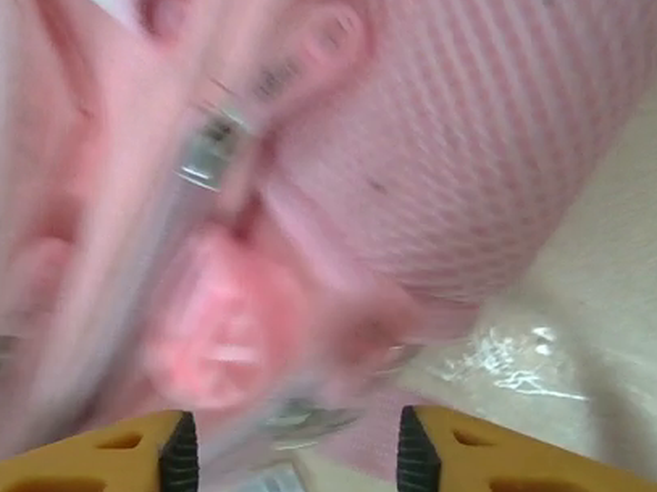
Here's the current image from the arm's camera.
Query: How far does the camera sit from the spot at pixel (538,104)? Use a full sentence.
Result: In camera coordinates, the spot at pixel (538,104) has a depth of 9.4 centimeters.
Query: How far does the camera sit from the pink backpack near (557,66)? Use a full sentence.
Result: In camera coordinates, the pink backpack near (557,66) has a depth of 9.1 centimeters.
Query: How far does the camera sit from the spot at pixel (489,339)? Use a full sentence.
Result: In camera coordinates, the spot at pixel (489,339) has a depth of 20.2 centimeters.
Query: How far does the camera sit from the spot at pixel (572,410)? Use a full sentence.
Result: In camera coordinates, the spot at pixel (572,410) has a depth of 18.9 centimeters.
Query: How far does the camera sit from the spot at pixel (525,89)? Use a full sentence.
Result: In camera coordinates, the spot at pixel (525,89) has a depth of 9.3 centimeters.
